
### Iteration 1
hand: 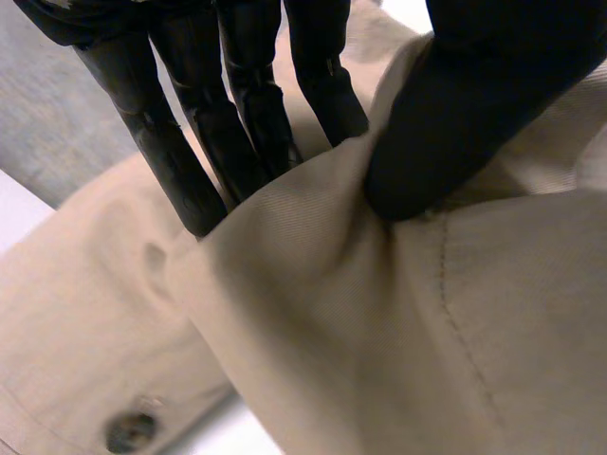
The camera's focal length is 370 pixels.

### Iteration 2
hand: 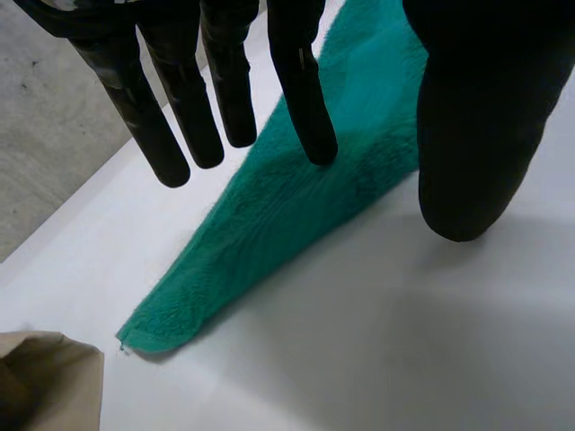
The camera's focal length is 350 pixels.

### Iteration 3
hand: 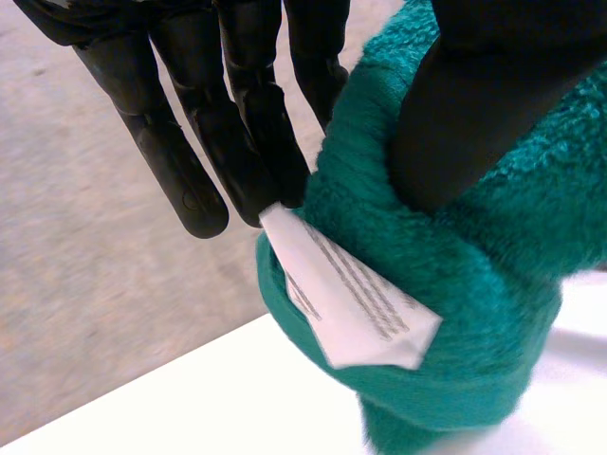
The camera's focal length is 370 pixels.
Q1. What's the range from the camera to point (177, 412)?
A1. 19.3 inches

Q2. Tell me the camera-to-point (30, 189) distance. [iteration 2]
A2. 20.6 inches

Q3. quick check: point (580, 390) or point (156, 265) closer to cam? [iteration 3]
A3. point (580, 390)

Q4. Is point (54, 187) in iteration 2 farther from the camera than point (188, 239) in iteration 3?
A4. nope

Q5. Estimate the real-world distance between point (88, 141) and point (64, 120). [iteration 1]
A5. 1.6 inches

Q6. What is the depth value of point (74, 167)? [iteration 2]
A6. 22.3 inches

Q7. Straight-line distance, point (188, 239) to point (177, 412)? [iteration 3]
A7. 10.8 inches

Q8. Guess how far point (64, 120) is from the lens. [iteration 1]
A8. 21.4 inches

